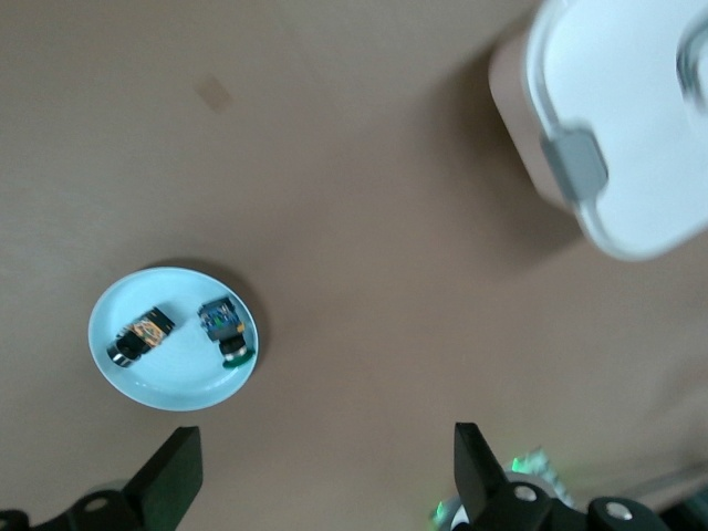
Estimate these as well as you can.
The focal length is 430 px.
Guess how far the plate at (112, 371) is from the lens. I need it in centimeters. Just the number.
50.6
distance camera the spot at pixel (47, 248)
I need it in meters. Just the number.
0.461
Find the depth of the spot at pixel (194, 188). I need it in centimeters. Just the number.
45.7
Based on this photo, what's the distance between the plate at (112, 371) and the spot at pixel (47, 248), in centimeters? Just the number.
15.7
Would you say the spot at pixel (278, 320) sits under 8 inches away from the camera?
no
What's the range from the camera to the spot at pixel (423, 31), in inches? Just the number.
17.0
